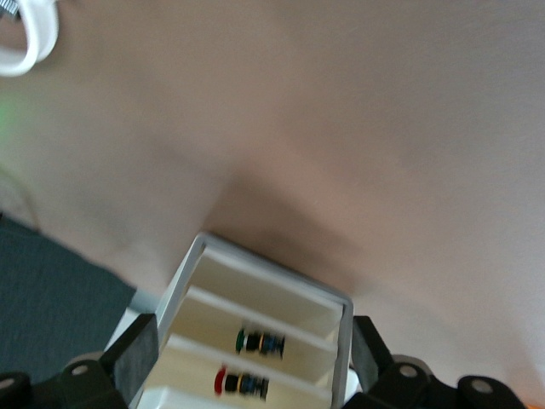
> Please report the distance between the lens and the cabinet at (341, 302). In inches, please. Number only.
21.4
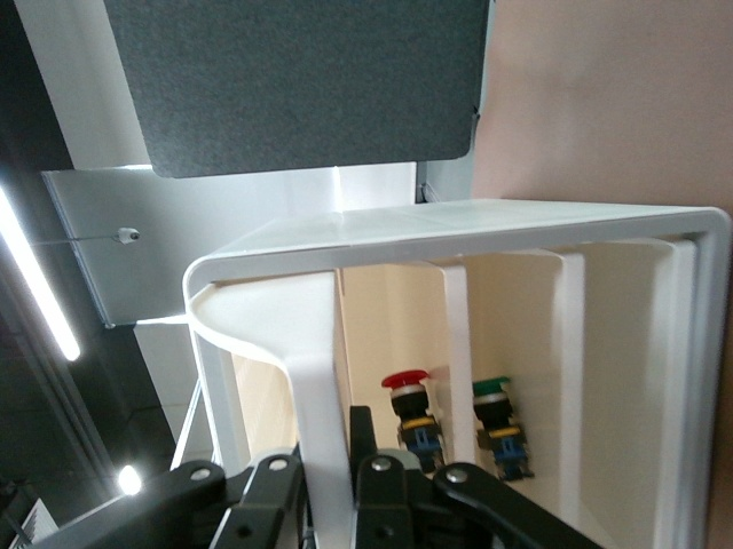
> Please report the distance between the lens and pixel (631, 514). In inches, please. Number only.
12.3
